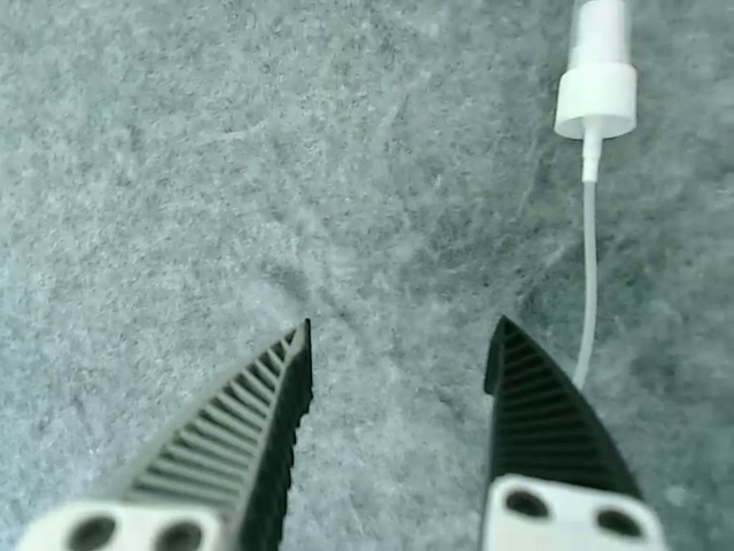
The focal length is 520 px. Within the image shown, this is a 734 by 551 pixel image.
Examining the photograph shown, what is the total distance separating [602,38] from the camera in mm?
147

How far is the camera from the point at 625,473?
8.3cm

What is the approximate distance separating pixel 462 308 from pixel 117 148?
0.451ft

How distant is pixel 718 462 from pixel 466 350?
82mm

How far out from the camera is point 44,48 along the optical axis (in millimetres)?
197

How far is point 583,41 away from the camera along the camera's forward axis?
150 mm

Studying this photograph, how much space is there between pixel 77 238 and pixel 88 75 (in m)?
0.061

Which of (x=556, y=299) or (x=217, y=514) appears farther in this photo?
(x=556, y=299)

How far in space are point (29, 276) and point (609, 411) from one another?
0.212 m

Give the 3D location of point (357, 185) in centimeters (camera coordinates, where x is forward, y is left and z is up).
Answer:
(17.5, 0.3, 3.2)

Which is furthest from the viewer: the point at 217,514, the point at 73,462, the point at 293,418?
the point at 73,462

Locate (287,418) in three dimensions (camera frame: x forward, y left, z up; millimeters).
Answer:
(107, 16, -28)

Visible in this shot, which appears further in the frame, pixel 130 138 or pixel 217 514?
pixel 130 138

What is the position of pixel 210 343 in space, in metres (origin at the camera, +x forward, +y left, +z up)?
(0.185, 0.056, -0.022)

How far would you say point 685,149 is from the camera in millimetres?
158

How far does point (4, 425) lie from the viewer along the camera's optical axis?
201mm

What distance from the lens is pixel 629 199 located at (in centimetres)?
16.1

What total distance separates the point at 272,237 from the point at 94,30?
0.343 feet

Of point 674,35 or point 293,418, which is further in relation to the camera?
point 674,35

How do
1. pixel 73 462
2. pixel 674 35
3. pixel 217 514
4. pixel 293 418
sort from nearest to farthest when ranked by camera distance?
pixel 217 514 < pixel 293 418 < pixel 674 35 < pixel 73 462

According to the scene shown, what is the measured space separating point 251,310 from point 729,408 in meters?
0.155

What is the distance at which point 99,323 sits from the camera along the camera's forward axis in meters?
0.193

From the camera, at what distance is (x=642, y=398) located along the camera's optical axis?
0.528ft
